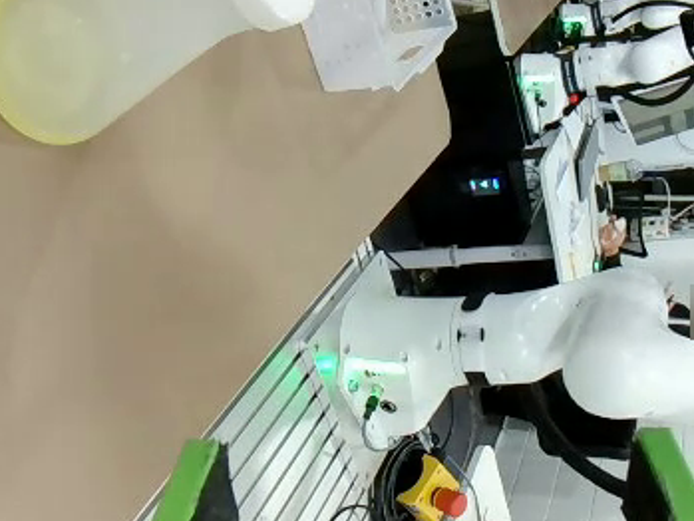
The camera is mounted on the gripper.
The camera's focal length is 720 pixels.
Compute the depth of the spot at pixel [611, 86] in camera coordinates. Its depth is about 178.7 centimeters.
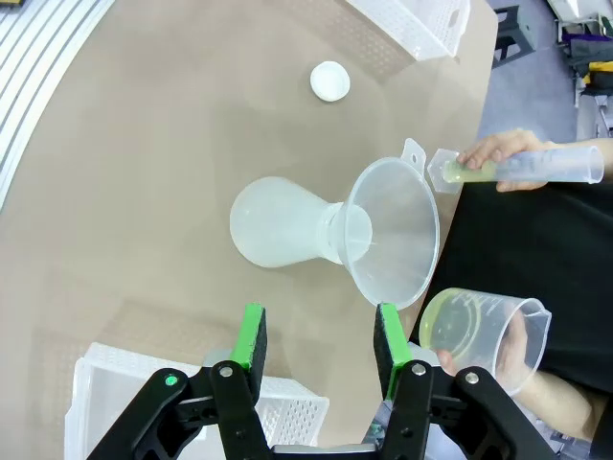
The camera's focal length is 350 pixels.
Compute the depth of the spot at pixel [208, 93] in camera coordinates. Its depth is about 36.1 centimeters.
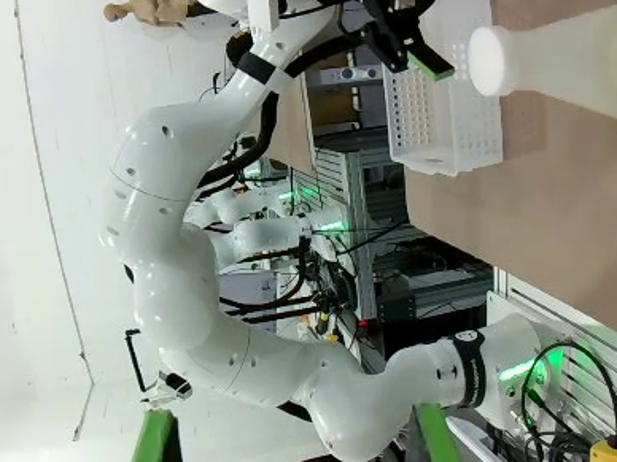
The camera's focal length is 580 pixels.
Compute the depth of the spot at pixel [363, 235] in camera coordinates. Its depth is about 190.0 centimeters.
